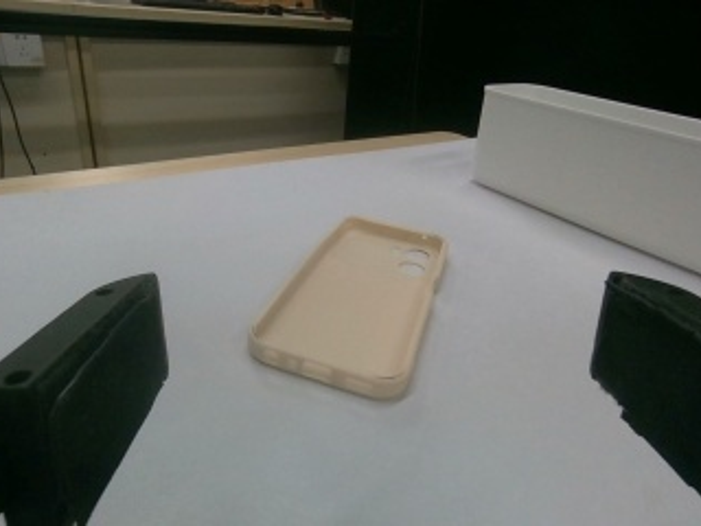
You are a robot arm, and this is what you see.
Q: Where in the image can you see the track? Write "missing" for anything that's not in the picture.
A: missing
Q: Does the white bin or the surface at (x=688, y=99) sit farther from the camera? Write "missing" for anything that's not in the picture.
A: surface at (x=688, y=99)
Q: How much is the distance from the surface at (x=618, y=25) to the phone case at (x=353, y=305) (centimeters)? Number only. Write "missing" for anything that's not in the picture.
A: 98.6
